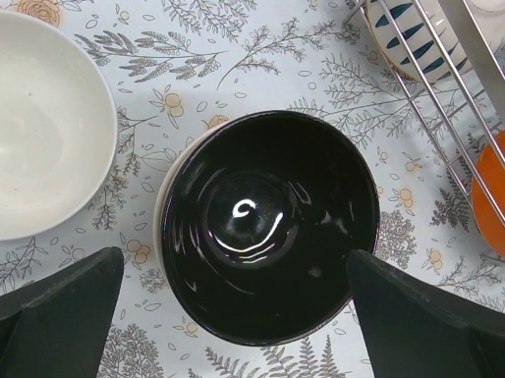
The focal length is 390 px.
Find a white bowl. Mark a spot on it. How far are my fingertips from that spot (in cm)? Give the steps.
Where the fingertips would meet: at (234, 258), depth ≈ 14.9 cm
White bowl: at (24, 115), depth ≈ 23.8 cm
Ahead = object depth - fingertip depth = 23.8 - 14.9 = 8.9 cm
Right of the fingertips ≈ -13.2 cm
Down from the fingertips ≈ -7.8 cm
Total distance = √(ahead² + right² + down²) = √(8.9² + (-13.2)² + (-7.8)²) = 17.7 cm
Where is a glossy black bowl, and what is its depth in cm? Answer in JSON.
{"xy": [270, 202], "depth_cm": 22.8}
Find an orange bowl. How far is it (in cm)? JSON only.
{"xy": [495, 178], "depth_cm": 28.8}
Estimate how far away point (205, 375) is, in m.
0.28
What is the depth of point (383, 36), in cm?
27.6
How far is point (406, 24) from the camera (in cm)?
25.9
